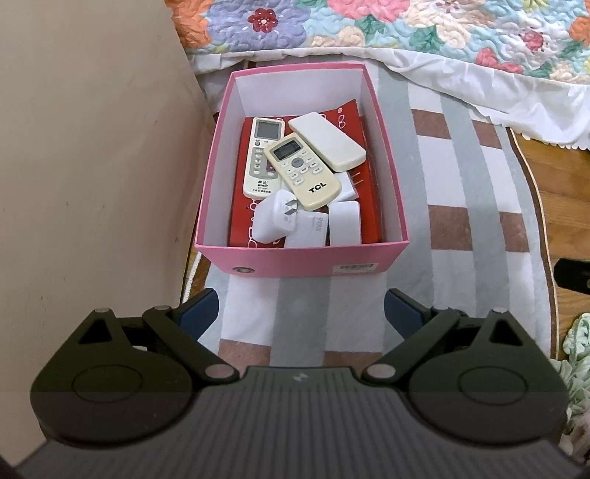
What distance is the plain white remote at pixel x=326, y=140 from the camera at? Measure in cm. Around 37.5 cm
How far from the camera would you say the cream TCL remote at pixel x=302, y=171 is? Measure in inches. Around 13.9 in
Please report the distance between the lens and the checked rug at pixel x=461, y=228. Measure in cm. Around 34.7 cm
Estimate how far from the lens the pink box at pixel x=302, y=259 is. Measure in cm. Around 28.6 cm
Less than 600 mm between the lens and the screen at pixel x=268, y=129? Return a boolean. True
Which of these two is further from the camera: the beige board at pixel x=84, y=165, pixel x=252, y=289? Pixel x=252, y=289
